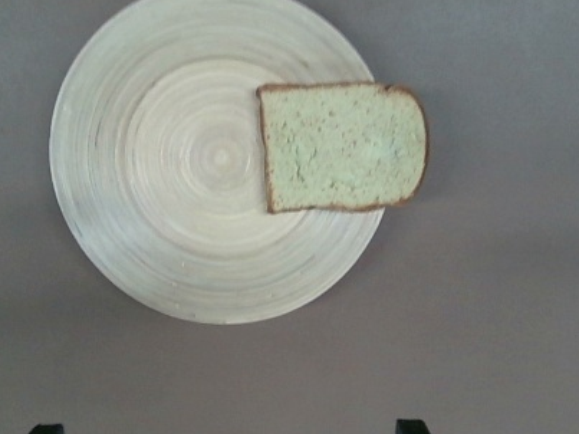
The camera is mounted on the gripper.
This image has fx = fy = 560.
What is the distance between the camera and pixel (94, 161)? ~0.500 m
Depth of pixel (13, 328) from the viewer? ~0.554 m
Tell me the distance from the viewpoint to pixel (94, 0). ~0.491 m
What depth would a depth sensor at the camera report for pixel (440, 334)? ~0.570 m
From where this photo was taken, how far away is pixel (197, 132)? ~0.514 m
